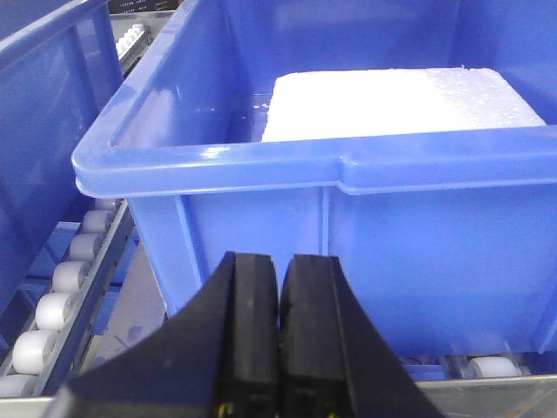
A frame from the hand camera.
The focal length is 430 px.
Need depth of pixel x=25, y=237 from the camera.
366 mm.
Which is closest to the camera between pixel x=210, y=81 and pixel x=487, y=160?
Pixel x=487, y=160.
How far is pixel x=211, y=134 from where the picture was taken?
443 mm.
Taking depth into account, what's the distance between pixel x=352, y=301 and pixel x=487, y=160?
98 mm.
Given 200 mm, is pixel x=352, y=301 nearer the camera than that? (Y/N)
Y.
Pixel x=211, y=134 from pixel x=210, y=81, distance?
54 mm.
